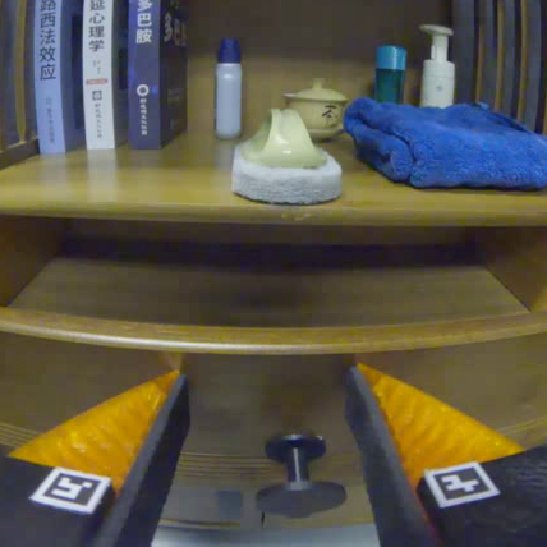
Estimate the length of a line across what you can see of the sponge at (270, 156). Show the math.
Actual span ≈ 6.5 cm
Opposite edges: (234, 156), (331, 156)
Apparent span = 331 − 234 = 97 px
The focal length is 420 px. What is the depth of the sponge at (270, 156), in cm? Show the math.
Depth = focal length × actual span / apparent span = 420 × 6.5 / 97 = 28.1 cm
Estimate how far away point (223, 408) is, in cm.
13.8
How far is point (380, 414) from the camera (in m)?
0.104
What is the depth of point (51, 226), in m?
0.412
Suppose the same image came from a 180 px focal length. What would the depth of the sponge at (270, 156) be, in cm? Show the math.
Depth = focal length × actual span / apparent span = 180 × 6.5 / 97 = 12.1 cm
